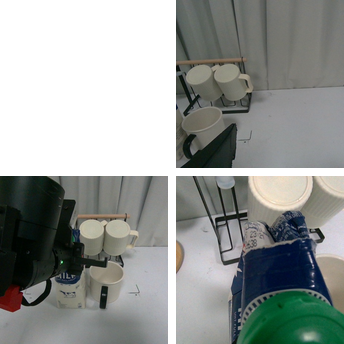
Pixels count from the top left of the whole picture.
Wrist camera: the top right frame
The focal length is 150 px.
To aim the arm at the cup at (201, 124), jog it 22.3 cm to the left and 21.3 cm down.
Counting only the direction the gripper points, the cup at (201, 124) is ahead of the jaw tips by 22.7 cm.
